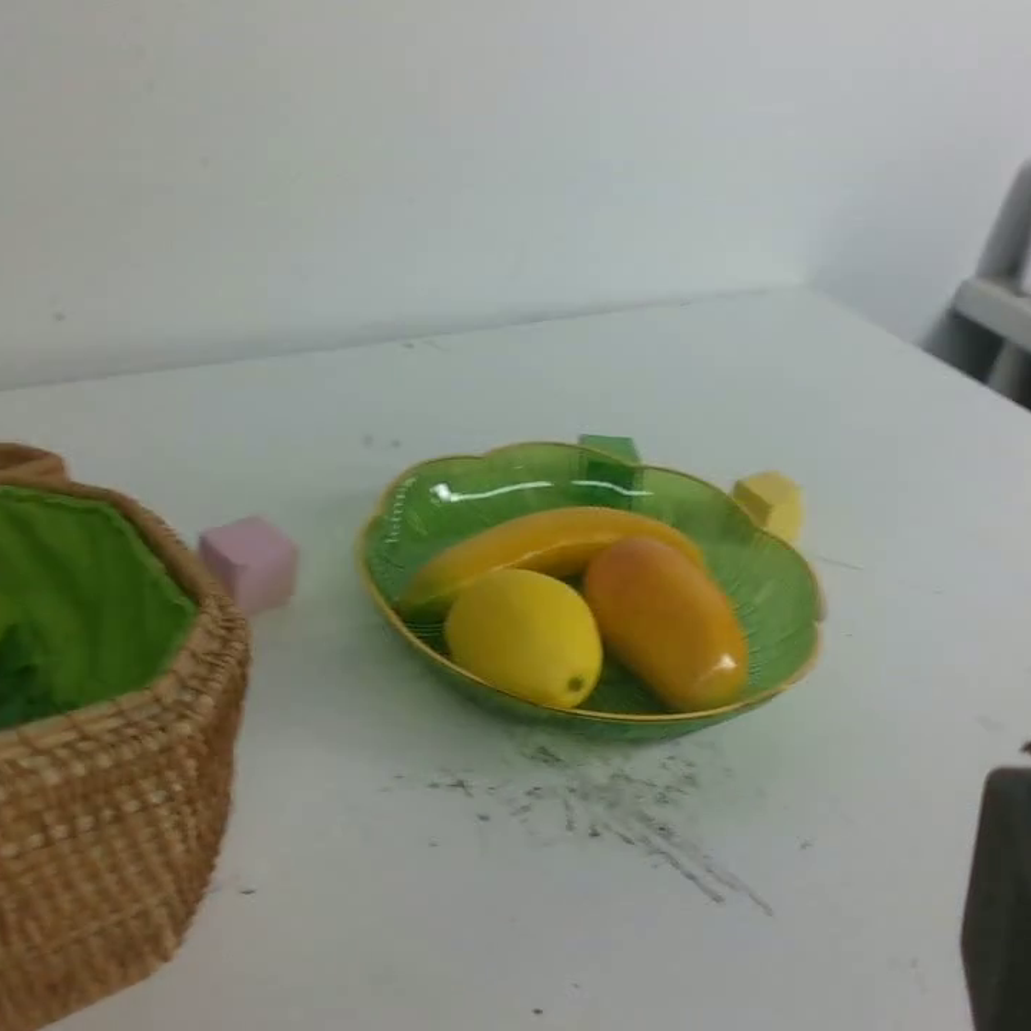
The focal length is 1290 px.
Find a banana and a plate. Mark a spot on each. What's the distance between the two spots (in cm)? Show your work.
Banana: at (549, 541), depth ≈ 67.8 cm
Plate: at (454, 496), depth ≈ 73.9 cm
Offset in the image plane ≈ 6.1 cm
Depth offset = 73.9 - 67.8 = 6.1 cm
Straight-line distance = √(offset in the image plane² + depth offset²) = √(6.1² + 6.1²) = 8.6 cm
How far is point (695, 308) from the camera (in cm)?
114.1
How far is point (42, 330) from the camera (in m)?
0.792
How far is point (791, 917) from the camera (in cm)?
55.5
